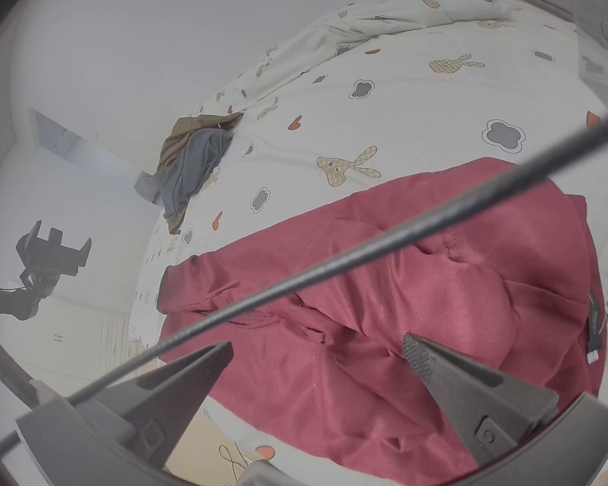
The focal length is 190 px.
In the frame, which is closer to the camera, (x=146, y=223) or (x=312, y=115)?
(x=312, y=115)

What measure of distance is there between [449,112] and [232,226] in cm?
36.9

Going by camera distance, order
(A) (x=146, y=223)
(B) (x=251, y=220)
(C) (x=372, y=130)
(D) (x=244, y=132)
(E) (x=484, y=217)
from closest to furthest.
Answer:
(E) (x=484, y=217) → (C) (x=372, y=130) → (B) (x=251, y=220) → (D) (x=244, y=132) → (A) (x=146, y=223)

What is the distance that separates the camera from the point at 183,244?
1.581 ft

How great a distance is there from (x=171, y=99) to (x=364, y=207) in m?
1.615

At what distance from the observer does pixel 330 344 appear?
5.42 inches

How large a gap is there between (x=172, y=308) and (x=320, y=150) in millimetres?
395

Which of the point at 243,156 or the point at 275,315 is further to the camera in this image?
the point at 243,156

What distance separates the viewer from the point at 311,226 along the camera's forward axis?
0.204 m

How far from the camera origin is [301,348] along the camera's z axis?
0.156 meters

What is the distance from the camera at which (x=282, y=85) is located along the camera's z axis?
519mm

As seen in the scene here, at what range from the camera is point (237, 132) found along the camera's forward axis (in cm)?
56.4

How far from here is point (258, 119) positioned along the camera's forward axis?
19.41 inches

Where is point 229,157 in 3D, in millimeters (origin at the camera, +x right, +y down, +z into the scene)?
(-216, -242, 505)

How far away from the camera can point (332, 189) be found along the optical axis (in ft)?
0.728

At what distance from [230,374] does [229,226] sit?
0.246m

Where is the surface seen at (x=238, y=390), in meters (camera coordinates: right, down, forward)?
(-0.078, 0.168, 0.179)

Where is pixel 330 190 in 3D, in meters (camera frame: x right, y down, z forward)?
(0.032, -0.062, 0.222)

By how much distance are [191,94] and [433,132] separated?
1.476m

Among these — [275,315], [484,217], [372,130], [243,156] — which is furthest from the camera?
[243,156]

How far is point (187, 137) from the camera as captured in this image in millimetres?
550

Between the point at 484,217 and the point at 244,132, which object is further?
the point at 244,132

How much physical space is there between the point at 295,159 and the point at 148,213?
133.03 inches
